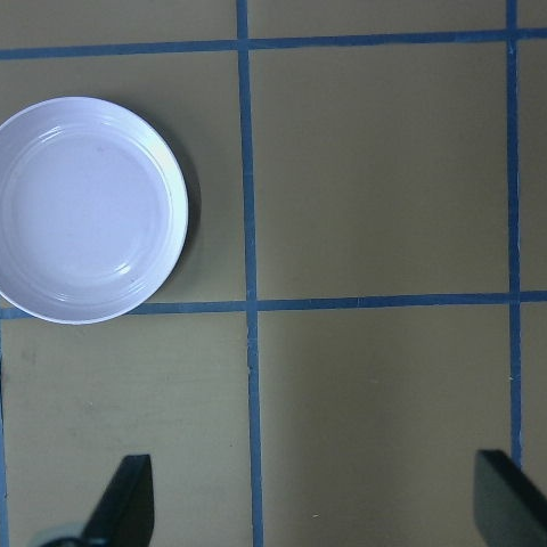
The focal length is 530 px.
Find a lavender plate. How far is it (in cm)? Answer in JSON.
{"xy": [75, 207], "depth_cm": 48.4}
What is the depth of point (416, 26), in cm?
47.6
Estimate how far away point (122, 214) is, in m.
0.483
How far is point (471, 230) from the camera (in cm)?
47.9
